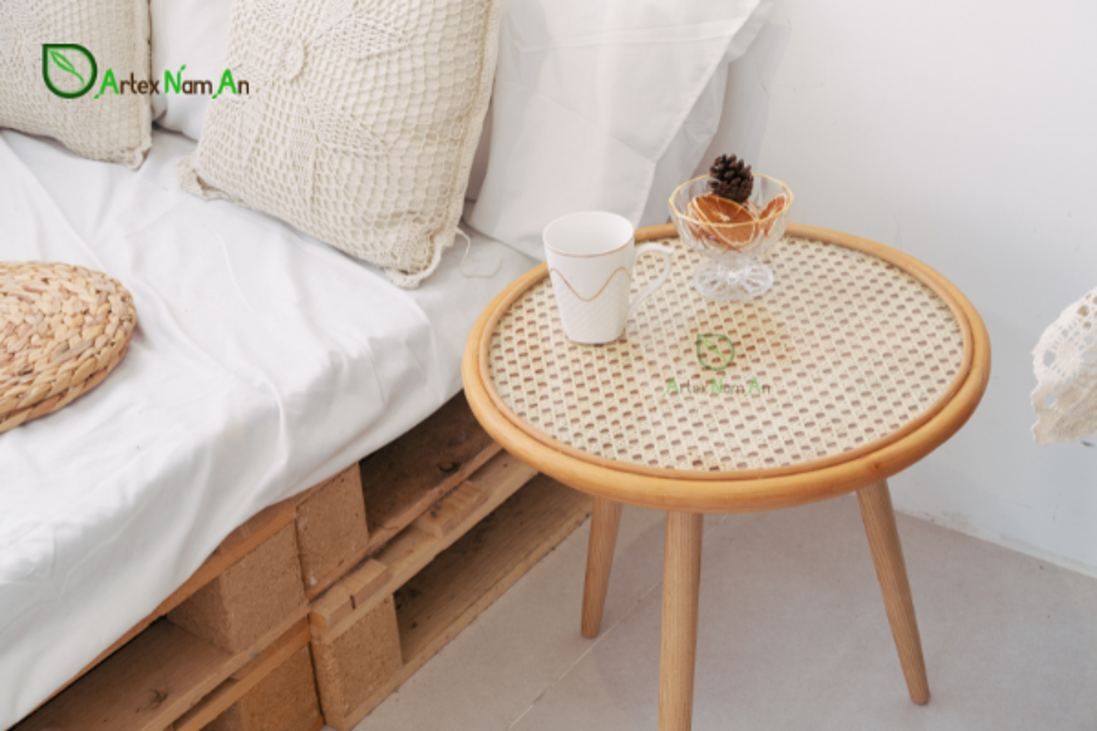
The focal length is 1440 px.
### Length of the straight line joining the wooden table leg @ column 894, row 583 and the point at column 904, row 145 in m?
0.42 m.

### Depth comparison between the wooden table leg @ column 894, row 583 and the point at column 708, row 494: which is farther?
The wooden table leg @ column 894, row 583.

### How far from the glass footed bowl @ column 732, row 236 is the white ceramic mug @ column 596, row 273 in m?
0.13 m.

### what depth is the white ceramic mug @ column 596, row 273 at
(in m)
1.12 m.

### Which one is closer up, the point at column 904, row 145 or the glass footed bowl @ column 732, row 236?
The glass footed bowl @ column 732, row 236.

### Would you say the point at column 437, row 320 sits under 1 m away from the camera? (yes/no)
No.

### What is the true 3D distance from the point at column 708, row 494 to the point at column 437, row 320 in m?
0.40 m.

